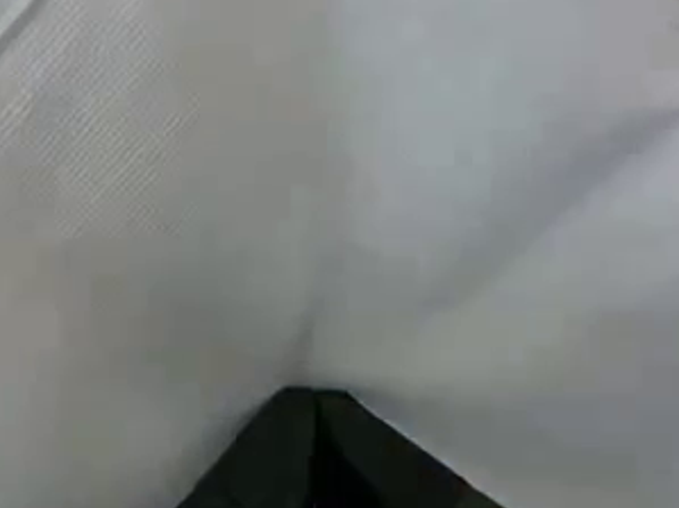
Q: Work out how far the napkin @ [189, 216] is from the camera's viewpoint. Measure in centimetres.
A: Somewhere near 9.1 centimetres.
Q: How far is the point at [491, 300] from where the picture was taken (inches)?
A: The point at [491, 300] sits about 4.1 inches away.
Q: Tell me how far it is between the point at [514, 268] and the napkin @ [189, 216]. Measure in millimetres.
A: Roughly 45 millimetres in a straight line.
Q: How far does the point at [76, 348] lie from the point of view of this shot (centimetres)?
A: That's 8.9 centimetres.
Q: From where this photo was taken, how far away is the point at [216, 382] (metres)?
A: About 0.097 metres.
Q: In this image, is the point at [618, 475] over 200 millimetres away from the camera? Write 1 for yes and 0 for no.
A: 0
